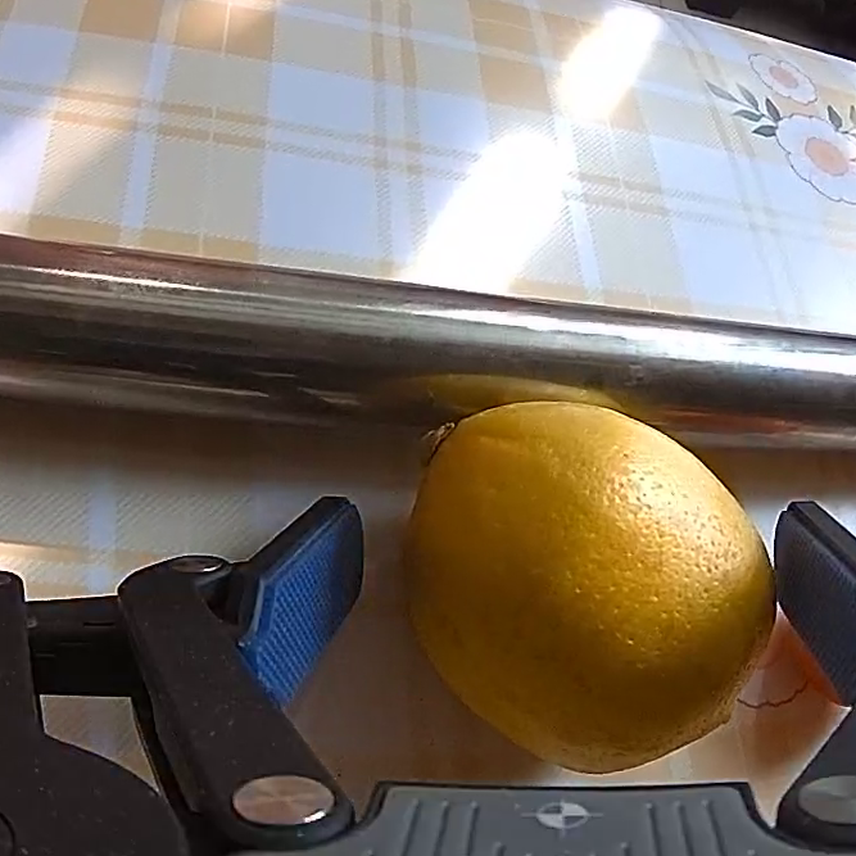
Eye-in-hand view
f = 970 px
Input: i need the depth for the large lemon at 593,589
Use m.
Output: 0.130 m
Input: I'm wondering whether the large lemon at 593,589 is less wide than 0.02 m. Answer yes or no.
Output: No
